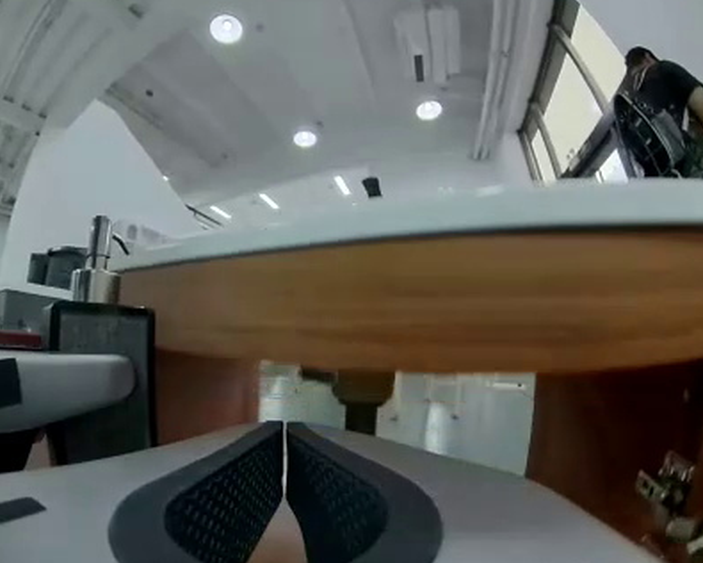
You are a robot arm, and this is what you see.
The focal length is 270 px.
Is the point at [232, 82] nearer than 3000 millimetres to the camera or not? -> No.
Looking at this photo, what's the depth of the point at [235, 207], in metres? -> 8.18 metres.
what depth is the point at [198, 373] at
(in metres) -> 0.38 metres.
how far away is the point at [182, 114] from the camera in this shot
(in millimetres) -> 5220 millimetres.
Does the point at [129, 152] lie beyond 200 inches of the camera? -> No.
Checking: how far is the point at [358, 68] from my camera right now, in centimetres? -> 472 centimetres.
